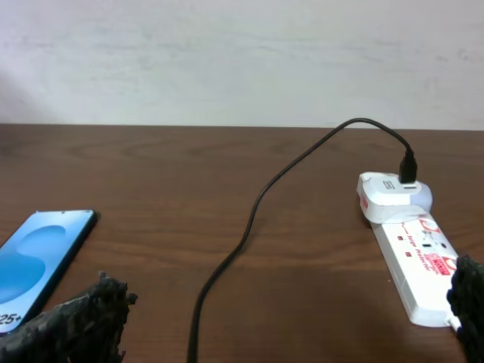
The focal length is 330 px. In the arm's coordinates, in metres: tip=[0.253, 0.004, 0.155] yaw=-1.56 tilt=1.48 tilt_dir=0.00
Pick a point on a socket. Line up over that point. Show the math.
Socket: at (415, 251)
Spot straight below the gripper: below the image
Gap right in the image: about 0.134 m
Gap up in the image: about 0.168 m
Image right, in the arm's axes = (cos(yaw), sin(yaw)) = (cos(-1.56), sin(-1.56)) = (0.011, -1.000)
Image up, in the arm's axes = (-sin(yaw), cos(yaw)) = (1.000, 0.011)
Move = gap right * image right + gap up * image up = 0.134 * (0.011, -1.000) + 0.168 * (1.000, 0.011) = (0.169, -0.132) m
New position = tip + move = (0.253, 0.004) + (0.169, -0.132) = (0.422, -0.128) m
Distance to move = sqrt(0.169^2 + (-0.132)^2) = 0.214 m
Lined up before moving (within 0.02 m)? 0.214 >= 0.02, so no
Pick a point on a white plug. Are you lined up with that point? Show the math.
White plug: at (391, 194)
Spot straight below the gripper: below the image
Gap right in the image: about 0.119 m
Gap up in the image: about 0.218 m
Image right, in the arm's axes = (cos(yaw), sin(yaw)) = (cos(-1.56), sin(-1.56)) = (0.011, -1.000)
Image up, in the arm's axes = (-sin(yaw), cos(yaw)) = (1.000, 0.011)
Move = gap right * image right + gap up * image up = 0.119 * (0.011, -1.000) + 0.218 * (1.000, 0.011) = (0.219, -0.117) m
New position = tip + move = (0.253, 0.004) + (0.219, -0.117) = (0.472, -0.113) m
Distance to move = sqrt(0.219^2 + (-0.117)^2) = 0.248 m
Lined up (within 0.02 m)? 0.248 >= 0.02, so no
